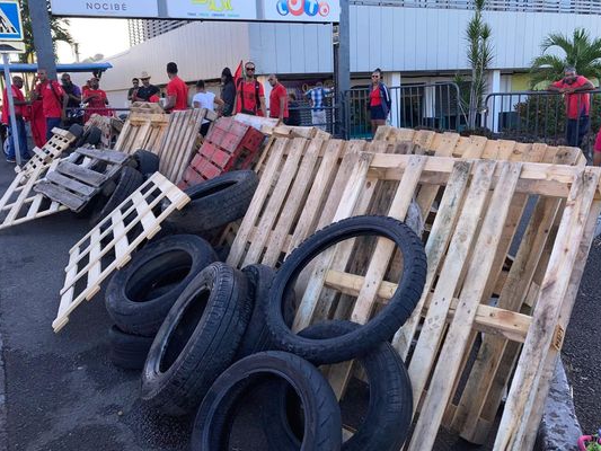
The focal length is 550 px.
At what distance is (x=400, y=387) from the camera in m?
2.59

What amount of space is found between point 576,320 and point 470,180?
195 centimetres

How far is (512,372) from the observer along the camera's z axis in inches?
127

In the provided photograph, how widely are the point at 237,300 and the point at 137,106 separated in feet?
23.5

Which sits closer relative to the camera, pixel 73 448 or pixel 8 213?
pixel 73 448

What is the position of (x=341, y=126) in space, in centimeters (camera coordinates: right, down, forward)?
(92, -224, 1249)

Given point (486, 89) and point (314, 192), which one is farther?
point (486, 89)

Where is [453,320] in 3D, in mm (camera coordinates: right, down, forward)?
(781, 485, 2800)

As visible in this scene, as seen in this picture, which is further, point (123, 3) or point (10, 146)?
point (10, 146)

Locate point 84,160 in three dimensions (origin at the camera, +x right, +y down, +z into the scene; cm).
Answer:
(-316, -95, 803)

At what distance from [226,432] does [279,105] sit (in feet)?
29.2

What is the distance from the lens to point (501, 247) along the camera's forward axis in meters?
3.40

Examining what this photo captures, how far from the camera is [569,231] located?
2624mm

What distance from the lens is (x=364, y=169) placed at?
3.65 metres

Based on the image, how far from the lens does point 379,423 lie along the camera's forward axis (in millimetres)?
2512

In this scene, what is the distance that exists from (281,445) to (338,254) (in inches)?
48.0

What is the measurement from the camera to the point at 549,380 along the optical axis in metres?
2.50

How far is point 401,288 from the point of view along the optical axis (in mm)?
2803

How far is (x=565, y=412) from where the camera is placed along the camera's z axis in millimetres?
2912

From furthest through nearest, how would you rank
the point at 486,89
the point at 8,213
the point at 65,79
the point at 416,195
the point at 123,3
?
the point at 486,89 > the point at 65,79 > the point at 123,3 > the point at 8,213 > the point at 416,195

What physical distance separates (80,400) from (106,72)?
35.7m

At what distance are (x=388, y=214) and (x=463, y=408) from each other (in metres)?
1.23

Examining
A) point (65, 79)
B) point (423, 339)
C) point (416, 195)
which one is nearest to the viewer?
point (423, 339)
